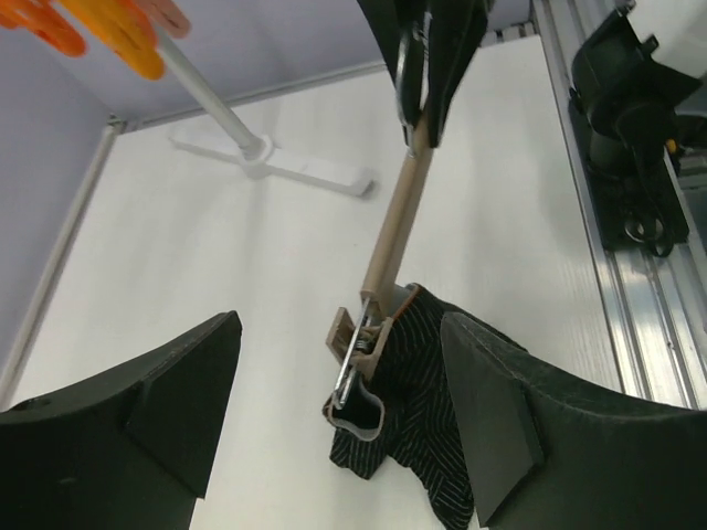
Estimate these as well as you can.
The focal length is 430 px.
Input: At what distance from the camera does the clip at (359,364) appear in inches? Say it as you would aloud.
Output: Eight inches.
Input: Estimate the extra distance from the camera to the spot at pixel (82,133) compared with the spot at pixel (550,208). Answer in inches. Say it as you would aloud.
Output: Eleven inches.
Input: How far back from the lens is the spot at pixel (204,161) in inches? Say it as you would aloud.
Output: Twenty-five inches.
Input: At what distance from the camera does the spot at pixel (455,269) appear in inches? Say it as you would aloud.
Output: Eighteen inches.
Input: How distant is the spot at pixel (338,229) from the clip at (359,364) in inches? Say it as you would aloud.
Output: Twelve inches.
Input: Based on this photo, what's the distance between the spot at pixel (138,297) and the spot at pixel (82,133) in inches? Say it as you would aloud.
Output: Fifteen inches.
